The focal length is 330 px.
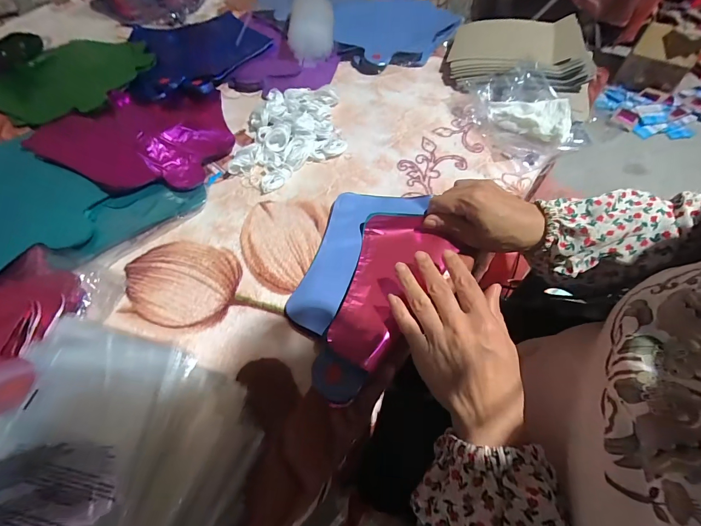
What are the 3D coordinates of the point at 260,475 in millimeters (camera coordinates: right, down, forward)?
(-67, 159, 249)

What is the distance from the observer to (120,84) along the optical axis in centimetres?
52.5

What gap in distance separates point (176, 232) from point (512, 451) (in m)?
0.380

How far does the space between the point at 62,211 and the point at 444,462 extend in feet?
1.513

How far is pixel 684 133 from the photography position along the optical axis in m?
1.674

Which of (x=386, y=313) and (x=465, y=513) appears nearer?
(x=465, y=513)

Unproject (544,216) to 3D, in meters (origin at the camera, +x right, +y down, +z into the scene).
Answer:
(0.190, -0.045, 0.326)

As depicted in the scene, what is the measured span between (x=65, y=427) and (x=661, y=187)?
2.167 metres

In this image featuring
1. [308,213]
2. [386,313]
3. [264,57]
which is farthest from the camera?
[264,57]

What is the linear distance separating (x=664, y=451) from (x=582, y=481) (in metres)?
0.075

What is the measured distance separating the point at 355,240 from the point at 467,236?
4.62 inches

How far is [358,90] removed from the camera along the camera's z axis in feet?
1.679

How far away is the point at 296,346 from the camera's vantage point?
305mm

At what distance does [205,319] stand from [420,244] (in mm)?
230

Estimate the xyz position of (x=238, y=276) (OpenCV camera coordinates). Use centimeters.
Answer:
(-11.6, 1.4, 34.4)

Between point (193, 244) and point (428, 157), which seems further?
point (428, 157)

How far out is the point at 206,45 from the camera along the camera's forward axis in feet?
2.016

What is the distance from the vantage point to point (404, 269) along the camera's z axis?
305mm

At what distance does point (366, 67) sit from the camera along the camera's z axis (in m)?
0.534

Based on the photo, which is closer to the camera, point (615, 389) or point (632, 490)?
point (632, 490)

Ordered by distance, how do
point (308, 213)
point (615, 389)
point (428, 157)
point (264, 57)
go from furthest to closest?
point (264, 57), point (428, 157), point (308, 213), point (615, 389)

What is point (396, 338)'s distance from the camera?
29.5 centimetres

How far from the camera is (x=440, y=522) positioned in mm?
230
